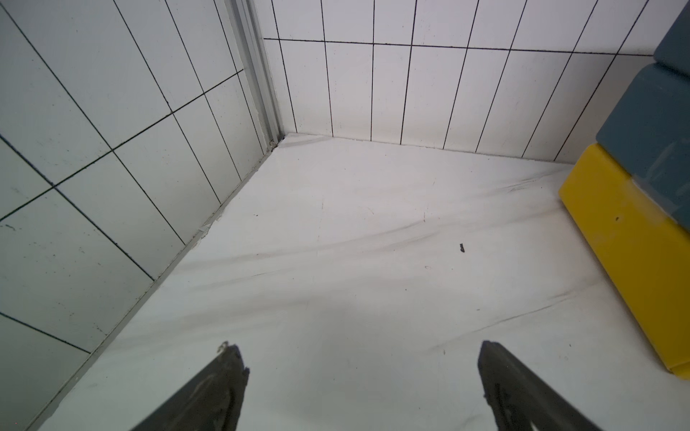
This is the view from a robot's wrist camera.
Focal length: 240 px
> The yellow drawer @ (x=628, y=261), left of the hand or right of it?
Right.
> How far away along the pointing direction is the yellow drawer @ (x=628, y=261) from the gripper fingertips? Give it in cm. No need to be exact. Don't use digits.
Twelve centimetres.
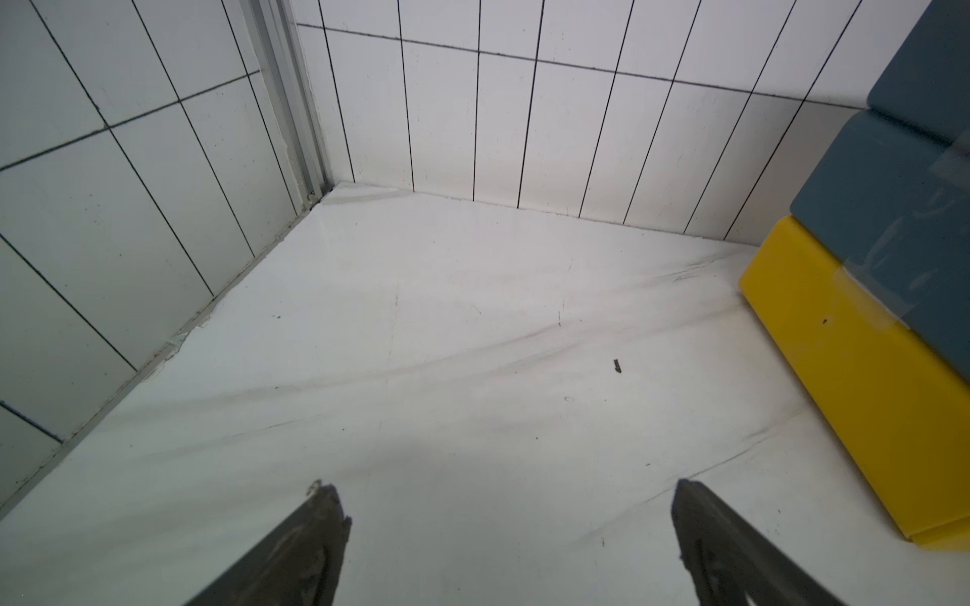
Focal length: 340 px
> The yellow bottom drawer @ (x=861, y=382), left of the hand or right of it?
Right.
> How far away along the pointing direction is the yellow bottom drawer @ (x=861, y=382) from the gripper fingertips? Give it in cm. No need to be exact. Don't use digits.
Ten centimetres.
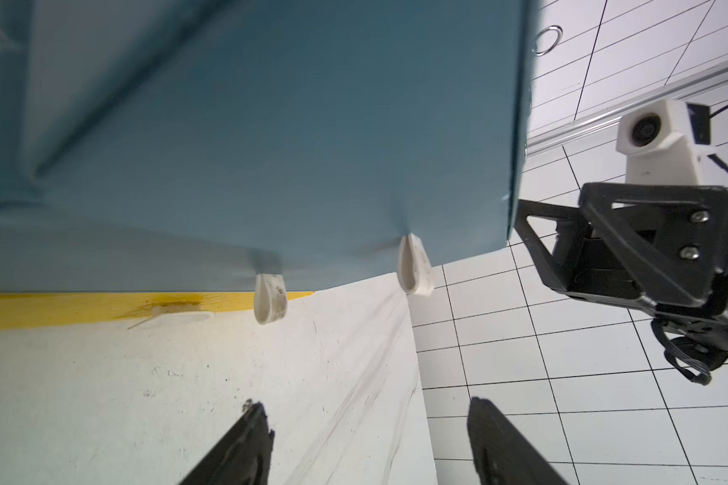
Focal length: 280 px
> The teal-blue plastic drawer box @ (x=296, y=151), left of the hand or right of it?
Left.
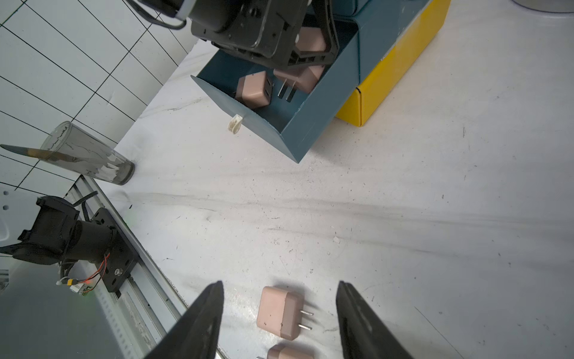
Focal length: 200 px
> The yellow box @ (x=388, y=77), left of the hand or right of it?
Right.
